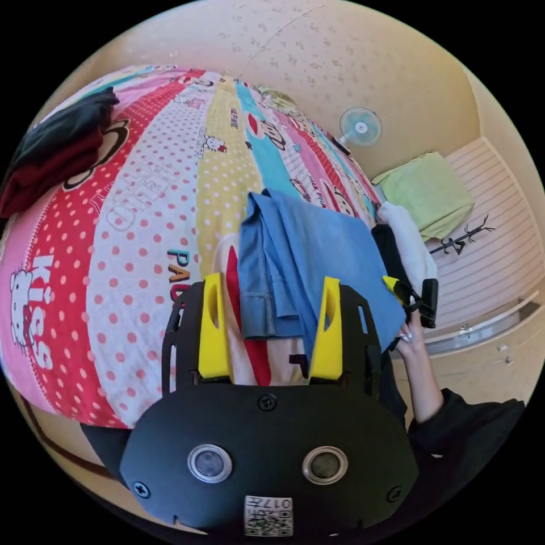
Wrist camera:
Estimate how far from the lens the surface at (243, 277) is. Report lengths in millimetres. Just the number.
170
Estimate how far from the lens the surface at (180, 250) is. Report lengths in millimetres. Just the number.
143
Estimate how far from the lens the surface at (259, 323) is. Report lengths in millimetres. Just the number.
159
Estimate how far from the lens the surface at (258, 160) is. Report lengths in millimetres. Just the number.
291
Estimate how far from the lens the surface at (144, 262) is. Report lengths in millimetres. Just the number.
118
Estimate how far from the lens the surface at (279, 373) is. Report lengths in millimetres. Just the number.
165
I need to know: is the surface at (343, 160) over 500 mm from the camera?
Yep
